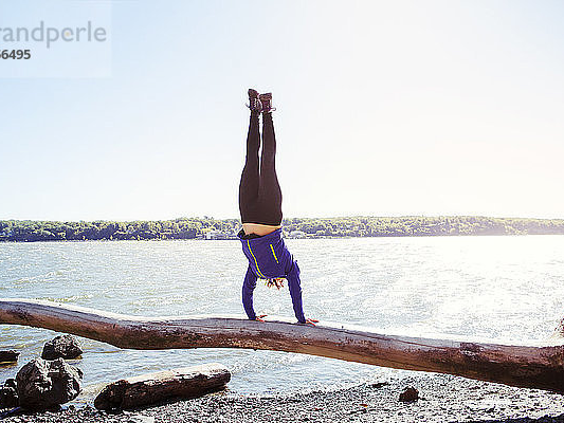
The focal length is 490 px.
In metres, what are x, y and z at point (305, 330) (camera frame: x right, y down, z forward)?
(0.27, 1.38, 5.65)

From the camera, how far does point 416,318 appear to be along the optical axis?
21.2 meters

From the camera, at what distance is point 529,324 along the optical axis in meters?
19.3

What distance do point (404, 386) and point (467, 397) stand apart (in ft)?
6.08

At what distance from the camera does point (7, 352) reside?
42.6 ft

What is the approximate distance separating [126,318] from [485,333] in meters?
14.8

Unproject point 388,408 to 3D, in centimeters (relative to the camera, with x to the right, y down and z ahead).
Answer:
(188, 348, 864)

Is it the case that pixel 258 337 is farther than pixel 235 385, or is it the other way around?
pixel 235 385

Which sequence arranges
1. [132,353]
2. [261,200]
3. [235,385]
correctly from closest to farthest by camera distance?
[261,200]
[235,385]
[132,353]

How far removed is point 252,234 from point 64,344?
10.6m

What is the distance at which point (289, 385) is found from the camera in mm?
11304

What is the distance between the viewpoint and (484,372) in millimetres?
5330

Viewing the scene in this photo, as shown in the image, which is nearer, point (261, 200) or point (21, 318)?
point (261, 200)

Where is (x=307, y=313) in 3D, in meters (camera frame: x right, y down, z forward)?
(1.16, 4.70, 22.46)

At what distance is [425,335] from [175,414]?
16.0 feet

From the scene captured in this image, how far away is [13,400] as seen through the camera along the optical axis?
893 cm

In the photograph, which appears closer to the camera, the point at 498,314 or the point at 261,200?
the point at 261,200

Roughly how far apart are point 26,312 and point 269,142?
4131mm

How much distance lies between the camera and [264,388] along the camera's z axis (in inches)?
430

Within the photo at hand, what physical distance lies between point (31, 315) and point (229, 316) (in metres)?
2.86

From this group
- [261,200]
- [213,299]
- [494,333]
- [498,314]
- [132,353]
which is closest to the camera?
[261,200]

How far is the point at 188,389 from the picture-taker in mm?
9441

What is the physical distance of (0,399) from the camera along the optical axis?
8.95 m
